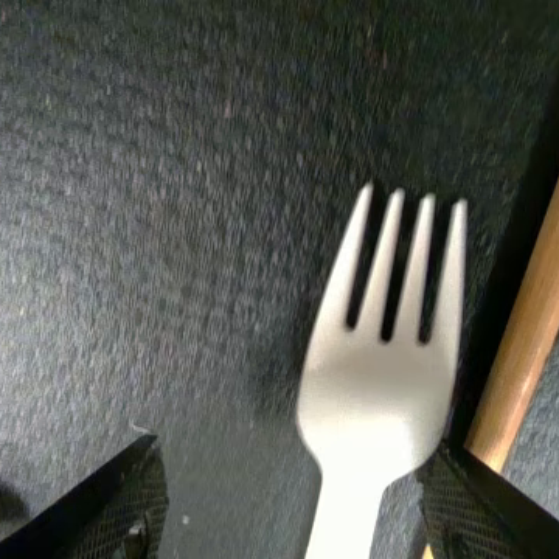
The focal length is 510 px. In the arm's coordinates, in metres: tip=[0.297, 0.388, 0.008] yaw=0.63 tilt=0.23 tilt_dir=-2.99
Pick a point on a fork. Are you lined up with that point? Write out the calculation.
Fork: pixel (378, 382)
Going straight down, the gripper lands at: (306, 425)
Gap right in the picture ≈ 0.014 m
Gap up in the picture ≈ 0.013 m
Picture right, in the arm's axes = (cos(yaw), sin(yaw)) = (cos(0.63), sin(0.63)) = (0.808, 0.589)
Picture up, in the arm's axes = (-sin(yaw), cos(yaw)) = (-0.589, 0.808)
Move = gap right · picture right + gap up · picture up = 0.014 · (0.808, 0.589) + 0.013 · (-0.589, 0.808) = (0.004, 0.019) m
Target = tip + move = (0.297, 0.388) + (0.004, 0.019) = (0.301, 0.407) m
Distance to move = √(0.004² + 0.019²) = 0.019 m
Lined up (within 0.02 m)? 0.019 < 0.02, so yes
